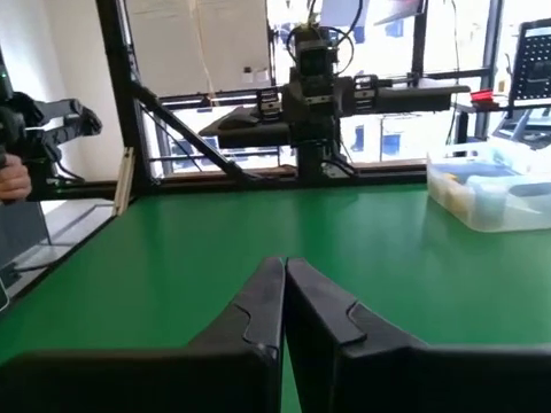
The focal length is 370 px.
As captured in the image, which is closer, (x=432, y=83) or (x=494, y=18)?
(x=432, y=83)

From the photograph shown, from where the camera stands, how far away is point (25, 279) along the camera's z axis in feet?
1.528

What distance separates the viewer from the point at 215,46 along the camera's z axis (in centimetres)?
321.1

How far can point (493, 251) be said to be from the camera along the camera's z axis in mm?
485

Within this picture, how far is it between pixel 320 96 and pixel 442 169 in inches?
9.68

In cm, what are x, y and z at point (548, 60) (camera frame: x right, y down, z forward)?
(144.7, -78.0, 206.3)

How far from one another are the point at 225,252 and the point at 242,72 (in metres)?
3.055

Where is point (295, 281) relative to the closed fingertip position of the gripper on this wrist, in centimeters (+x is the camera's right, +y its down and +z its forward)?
(0.1, -0.1, -2.3)

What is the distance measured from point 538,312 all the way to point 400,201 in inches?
12.47

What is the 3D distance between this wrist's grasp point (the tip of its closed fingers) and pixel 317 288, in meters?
0.028

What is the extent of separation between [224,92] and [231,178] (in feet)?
9.032

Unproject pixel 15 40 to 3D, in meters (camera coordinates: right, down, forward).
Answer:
(-1.926, -1.229, 2.616)

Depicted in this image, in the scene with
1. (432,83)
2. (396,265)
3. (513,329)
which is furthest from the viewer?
(432,83)

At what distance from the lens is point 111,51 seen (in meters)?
0.686

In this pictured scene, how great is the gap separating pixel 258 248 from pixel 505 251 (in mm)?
315

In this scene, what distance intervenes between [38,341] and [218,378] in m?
0.422

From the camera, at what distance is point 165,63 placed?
3.247 m

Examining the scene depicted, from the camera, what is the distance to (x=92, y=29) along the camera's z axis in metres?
3.016

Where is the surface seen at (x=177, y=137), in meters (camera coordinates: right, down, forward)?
(-0.217, -0.153, 0.808)

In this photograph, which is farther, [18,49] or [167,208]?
[18,49]

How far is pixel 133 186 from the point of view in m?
0.775

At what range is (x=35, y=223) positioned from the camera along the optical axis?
251.6 cm

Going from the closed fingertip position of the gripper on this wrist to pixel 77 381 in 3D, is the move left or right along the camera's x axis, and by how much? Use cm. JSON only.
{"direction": "left", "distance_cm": 2.3}

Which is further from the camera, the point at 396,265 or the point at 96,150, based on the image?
the point at 96,150

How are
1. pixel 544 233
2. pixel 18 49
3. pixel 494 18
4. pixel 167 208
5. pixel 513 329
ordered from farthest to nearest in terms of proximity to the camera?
pixel 494 18 > pixel 18 49 > pixel 167 208 > pixel 544 233 > pixel 513 329

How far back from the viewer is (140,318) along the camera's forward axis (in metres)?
0.392

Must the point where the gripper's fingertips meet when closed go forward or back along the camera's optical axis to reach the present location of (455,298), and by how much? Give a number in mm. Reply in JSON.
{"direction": "forward", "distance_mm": 291}
